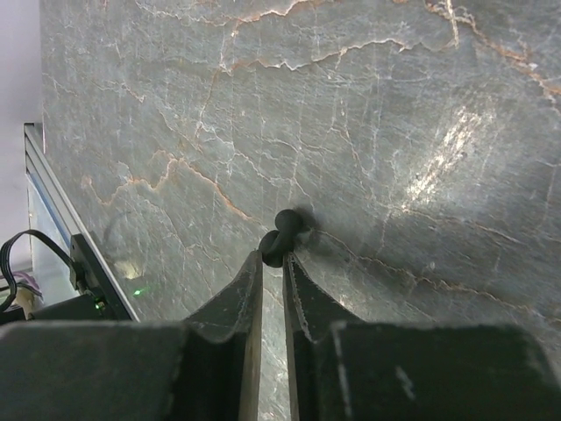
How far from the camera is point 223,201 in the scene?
0.189 meters

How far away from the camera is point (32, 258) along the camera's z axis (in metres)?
0.614

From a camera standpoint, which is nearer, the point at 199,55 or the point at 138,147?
the point at 199,55

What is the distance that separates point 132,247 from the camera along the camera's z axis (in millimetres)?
290

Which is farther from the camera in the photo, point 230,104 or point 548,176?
point 230,104

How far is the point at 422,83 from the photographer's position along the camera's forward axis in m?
0.107

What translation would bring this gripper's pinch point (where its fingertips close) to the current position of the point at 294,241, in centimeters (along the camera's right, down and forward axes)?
(0.9, -0.7, 0.5)

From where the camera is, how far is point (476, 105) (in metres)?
0.098

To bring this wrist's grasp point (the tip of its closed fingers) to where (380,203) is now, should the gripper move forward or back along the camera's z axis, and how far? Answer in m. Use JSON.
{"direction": "back", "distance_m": 0.024}

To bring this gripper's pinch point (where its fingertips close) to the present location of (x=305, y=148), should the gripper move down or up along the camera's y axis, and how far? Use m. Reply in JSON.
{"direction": "up", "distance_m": 0.047}

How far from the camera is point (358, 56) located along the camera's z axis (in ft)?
0.394

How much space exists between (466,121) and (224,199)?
12.5 cm

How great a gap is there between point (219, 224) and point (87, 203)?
226 mm

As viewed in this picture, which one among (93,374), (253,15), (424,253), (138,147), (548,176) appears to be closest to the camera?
(93,374)

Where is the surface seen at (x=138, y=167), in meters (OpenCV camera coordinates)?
(-0.104, -0.033, 0.255)

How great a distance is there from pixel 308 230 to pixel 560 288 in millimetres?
88

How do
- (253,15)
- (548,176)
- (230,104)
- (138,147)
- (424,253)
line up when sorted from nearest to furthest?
(548,176) → (424,253) → (253,15) → (230,104) → (138,147)

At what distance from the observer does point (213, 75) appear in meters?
0.176

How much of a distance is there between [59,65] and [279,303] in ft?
1.088

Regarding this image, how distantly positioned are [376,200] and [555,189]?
0.052m

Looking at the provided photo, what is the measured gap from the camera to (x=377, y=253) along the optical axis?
0.130 metres

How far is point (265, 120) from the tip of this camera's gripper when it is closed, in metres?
0.063

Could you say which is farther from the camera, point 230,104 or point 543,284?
point 230,104

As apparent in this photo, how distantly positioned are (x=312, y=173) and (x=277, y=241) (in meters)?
0.033

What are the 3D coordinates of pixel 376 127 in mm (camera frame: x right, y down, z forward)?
(34, -29, 121)

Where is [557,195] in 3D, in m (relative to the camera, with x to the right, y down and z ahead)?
(0.073, -0.004, 0.089)

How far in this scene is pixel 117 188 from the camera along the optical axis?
0.290 meters
